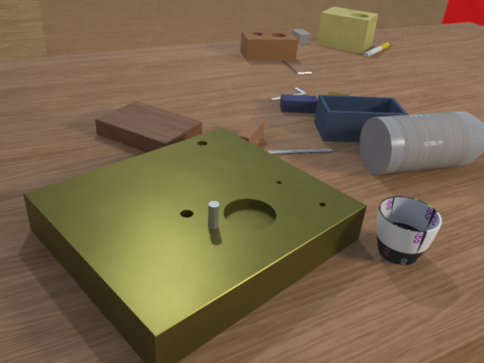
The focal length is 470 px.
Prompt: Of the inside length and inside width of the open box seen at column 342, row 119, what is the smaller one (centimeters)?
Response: 4.5

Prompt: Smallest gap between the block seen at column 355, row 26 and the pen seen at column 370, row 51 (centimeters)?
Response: 1.0

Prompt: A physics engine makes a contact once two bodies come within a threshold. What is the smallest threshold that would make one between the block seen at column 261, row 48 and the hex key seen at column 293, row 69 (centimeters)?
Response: 0.5

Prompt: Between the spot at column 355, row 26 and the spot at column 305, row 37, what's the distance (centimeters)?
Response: 9.6

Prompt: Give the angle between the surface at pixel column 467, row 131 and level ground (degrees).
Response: 46

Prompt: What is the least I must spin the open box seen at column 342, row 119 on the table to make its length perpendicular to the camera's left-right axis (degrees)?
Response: 84

